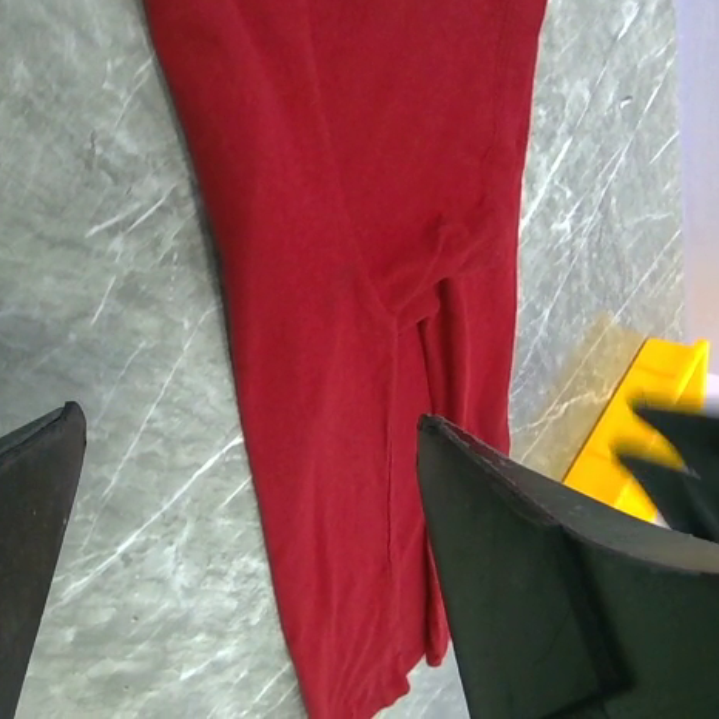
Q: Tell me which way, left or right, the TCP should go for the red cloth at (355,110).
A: right
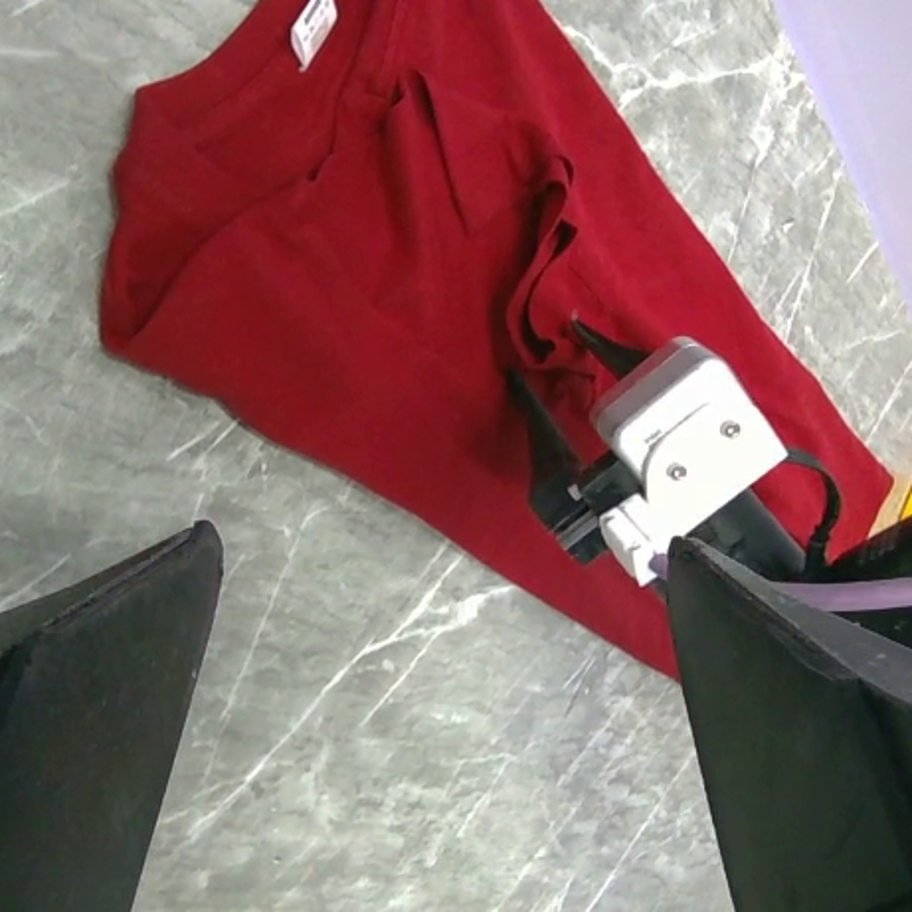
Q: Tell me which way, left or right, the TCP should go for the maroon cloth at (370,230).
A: left
